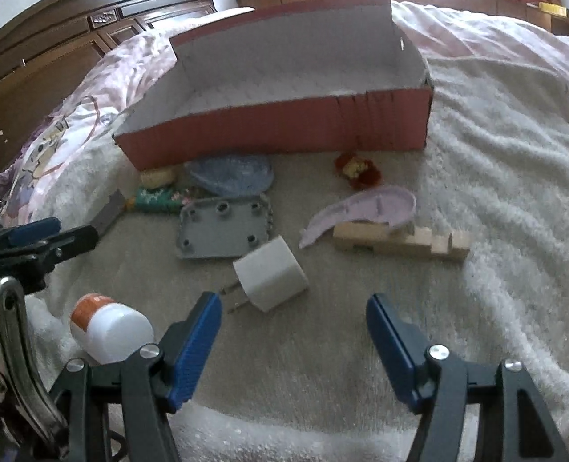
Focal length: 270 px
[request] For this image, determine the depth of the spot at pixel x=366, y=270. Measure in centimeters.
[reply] approx. 13.9 cm
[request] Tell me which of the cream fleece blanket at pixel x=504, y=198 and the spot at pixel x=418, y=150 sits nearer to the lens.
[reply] the cream fleece blanket at pixel x=504, y=198
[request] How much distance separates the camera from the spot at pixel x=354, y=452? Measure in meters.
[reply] approx. 0.083 m
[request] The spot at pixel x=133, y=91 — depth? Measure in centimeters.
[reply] approx. 52.6 cm
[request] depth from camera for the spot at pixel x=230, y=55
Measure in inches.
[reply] approx. 11.3 in
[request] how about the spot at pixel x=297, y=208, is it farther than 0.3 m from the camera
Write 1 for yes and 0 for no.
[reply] 0
